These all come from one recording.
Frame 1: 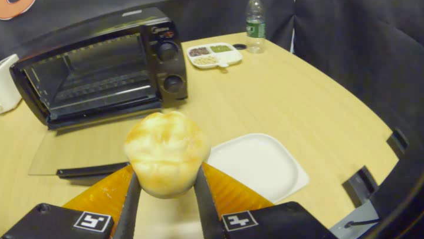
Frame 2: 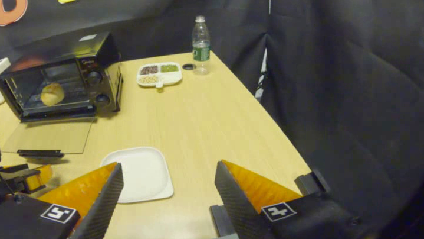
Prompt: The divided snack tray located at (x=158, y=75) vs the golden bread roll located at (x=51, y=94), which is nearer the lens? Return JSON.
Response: {"estimate": "golden bread roll"}

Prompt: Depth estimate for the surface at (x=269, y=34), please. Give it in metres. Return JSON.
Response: {"estimate_m": 0.950}

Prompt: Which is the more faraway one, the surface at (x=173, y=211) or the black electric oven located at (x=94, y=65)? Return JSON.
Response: {"estimate": "black electric oven located at (x=94, y=65)"}

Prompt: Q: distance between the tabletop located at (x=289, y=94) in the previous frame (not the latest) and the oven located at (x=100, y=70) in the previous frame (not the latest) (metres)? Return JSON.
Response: {"estimate_m": 0.502}

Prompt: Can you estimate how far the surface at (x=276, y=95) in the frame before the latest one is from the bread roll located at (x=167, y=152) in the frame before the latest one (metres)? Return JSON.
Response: {"estimate_m": 0.357}

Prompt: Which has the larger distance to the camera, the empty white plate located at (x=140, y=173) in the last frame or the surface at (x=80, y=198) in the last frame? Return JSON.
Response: {"estimate": "empty white plate located at (x=140, y=173) in the last frame"}

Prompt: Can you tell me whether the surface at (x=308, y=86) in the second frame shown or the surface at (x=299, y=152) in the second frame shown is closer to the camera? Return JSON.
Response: {"estimate": "surface at (x=308, y=86) in the second frame shown"}

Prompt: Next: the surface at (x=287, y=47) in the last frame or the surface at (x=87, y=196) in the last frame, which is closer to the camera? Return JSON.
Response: {"estimate": "surface at (x=87, y=196) in the last frame"}

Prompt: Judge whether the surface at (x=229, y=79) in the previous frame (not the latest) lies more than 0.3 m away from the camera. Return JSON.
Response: {"estimate": true}

